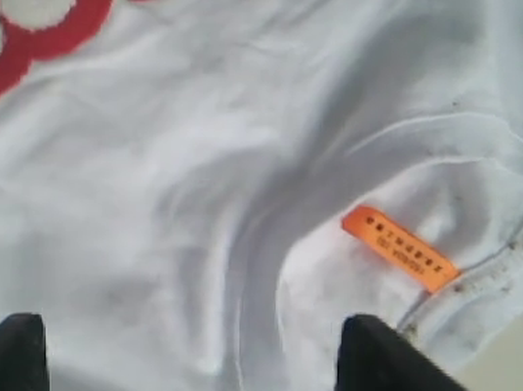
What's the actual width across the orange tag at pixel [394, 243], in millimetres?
14 millimetres
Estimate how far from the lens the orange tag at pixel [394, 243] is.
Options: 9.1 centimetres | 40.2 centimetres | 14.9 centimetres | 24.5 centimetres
24.5 centimetres
